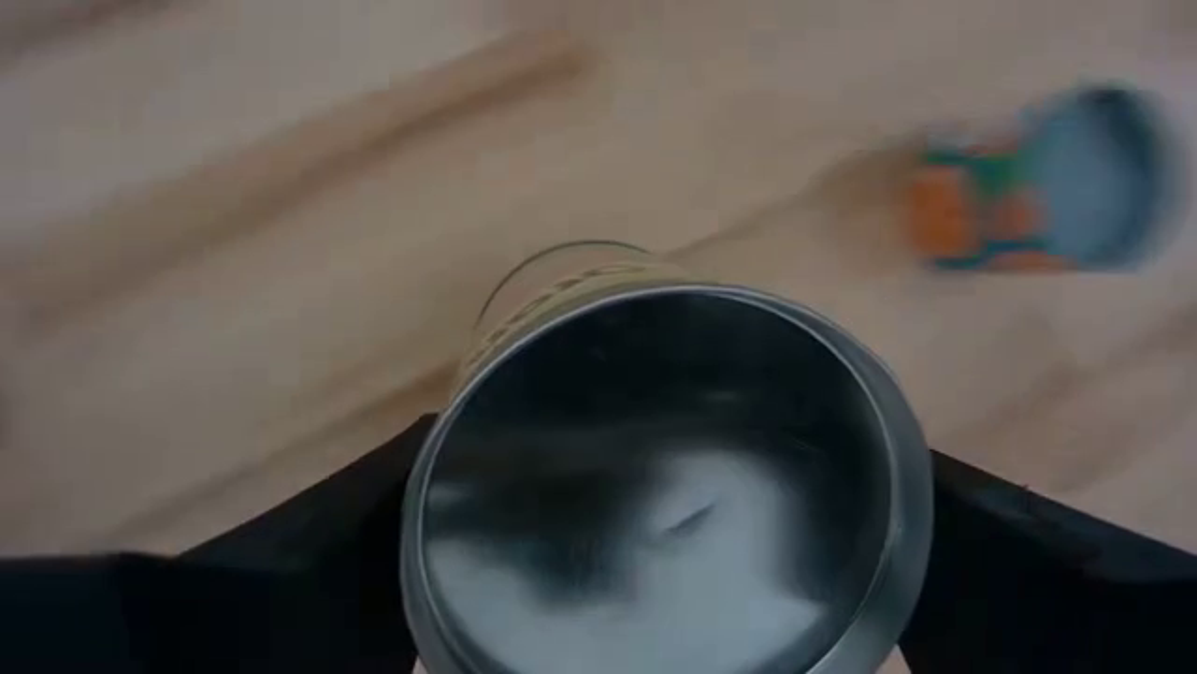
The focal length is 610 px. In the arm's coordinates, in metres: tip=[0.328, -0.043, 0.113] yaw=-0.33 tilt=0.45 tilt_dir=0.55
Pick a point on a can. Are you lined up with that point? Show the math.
Can: pixel (666, 502)
Going straight down, the gripper lands at: (658, 448)
Gap right in the picture ≈ -0.006 m
Gap up in the picture ≈ -0.005 m
Picture right, in the arm's axes = (cos(yaw), sin(yaw)) = (cos(-0.33), sin(-0.33)) = (0.946, -0.324)
Picture up, in the arm's axes = (-sin(yaw), cos(yaw)) = (0.324, 0.946)
Move = gap right × picture right + gap up × picture up = -0.006 × (0.946, -0.324) + (-0.005) × (0.324, 0.946) = (-0.007, -0.003) m
New position = tip + move = (0.328, -0.043) + (-0.007, -0.003) = (0.321, -0.046) m
Distance to move = √((-0.007)² + (-0.003)²) = 0.008 m
Lined up (within 0.02 m)? 0.008 < 0.02, so yes
